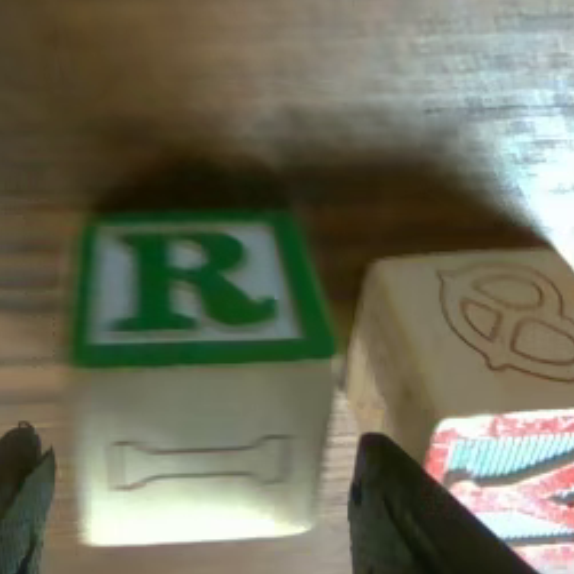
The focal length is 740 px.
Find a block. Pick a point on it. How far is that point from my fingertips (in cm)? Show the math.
Where the fingertips would meet: pixel (193, 469), depth ≈ 9.5 cm
Block: pixel (204, 332), depth ≈ 7.9 cm
Ahead = object depth - fingertip depth = 7.9 - 9.5 = -1.6 cm
Right of the fingertips ≈ 0.1 cm
Down from the fingertips ≈ -2.0 cm
Distance = sqrt(ahead^2 + right^2 + down^2) = sqrt((-1.6)^2 + 0.1^2 + (-2.0)^2) = 2.6 cm
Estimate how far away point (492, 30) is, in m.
0.091
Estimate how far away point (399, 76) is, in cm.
9.3
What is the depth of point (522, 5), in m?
0.090
